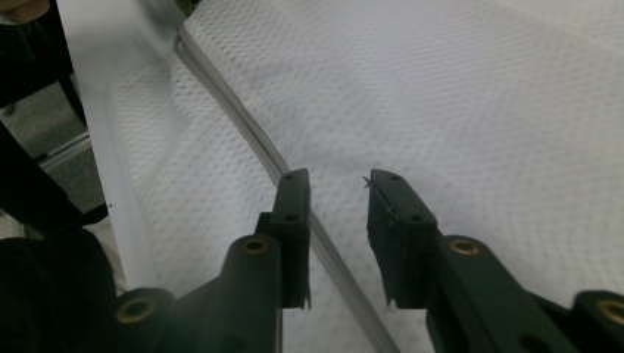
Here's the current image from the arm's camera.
Operator: Check: pixel (87, 172) nearer than 740 mm to camera? Return JSON.
Robot: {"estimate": false}
Operator: Depth estimate for pixel (277, 113), please. I need it in millimeters. No need to be exact. Return JSON.
Robot: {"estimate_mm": 199}
Operator: How far are pixel (361, 22) and pixel (361, 140) from each other? I need it in millimeters. No need to be exact. Return JSON.
Robot: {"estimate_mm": 122}
Operator: For pixel (361, 22) and pixel (280, 303), which is farther from the camera? Return JSON.
Robot: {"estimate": "pixel (361, 22)"}
